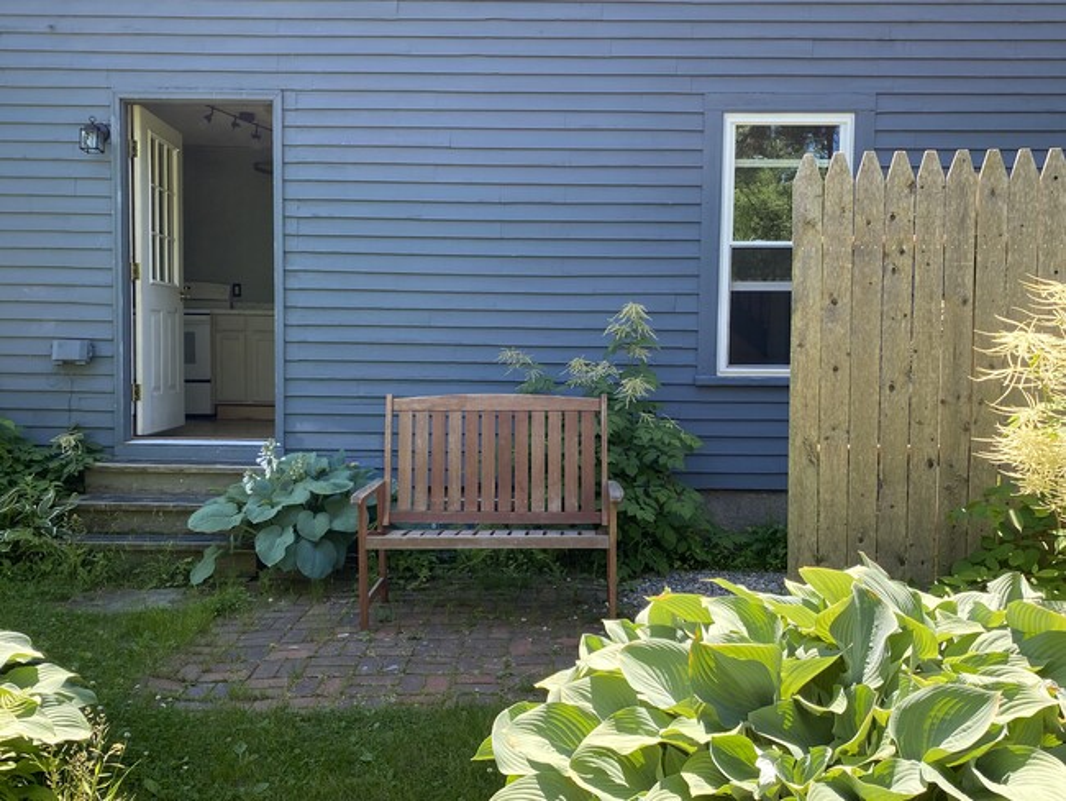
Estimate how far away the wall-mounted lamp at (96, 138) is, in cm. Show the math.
Edges: (93, 116), (93, 154)
Actual span ~ 23.0 cm
Apparent span = 154 - 116 = 38 px
Focal length ~ 950 px
Distance = focal length * actual span / apparent span = 950 * 23.0 / 38 = 575.0 cm
